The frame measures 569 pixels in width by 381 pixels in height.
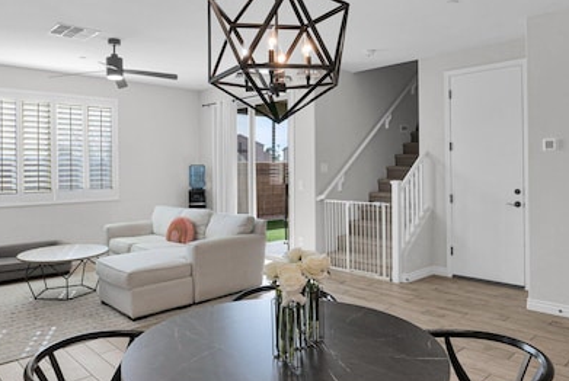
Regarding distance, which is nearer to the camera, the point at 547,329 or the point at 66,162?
the point at 547,329

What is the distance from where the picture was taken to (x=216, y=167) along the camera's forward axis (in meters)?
7.42

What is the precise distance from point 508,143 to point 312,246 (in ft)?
8.84

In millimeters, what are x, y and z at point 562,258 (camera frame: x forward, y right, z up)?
(4081, 2434, -588)

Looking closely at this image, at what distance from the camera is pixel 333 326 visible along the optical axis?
1.86 m

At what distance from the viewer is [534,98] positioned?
414cm

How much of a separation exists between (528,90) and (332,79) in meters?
3.38

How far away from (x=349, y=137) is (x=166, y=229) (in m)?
2.86

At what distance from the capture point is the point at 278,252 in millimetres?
7004

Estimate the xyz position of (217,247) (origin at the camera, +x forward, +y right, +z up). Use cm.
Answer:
(459, -68, -58)

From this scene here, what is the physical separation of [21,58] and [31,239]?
232cm

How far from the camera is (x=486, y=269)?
526cm

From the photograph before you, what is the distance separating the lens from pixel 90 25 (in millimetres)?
4094

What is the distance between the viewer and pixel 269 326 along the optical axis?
1870 millimetres

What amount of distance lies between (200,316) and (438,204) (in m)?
4.30

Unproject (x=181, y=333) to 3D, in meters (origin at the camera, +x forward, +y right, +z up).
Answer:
(1.78, -0.40, -0.56)

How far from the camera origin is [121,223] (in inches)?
258

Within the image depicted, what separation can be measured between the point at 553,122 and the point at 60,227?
5.98 m

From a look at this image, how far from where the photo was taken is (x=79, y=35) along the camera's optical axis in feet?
14.3

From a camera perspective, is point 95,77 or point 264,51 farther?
point 95,77

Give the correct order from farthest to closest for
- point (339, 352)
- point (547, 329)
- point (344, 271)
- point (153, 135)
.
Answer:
point (153, 135) → point (344, 271) → point (547, 329) → point (339, 352)

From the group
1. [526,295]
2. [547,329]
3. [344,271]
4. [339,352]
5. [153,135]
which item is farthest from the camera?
[153,135]

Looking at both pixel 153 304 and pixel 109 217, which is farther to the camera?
pixel 109 217
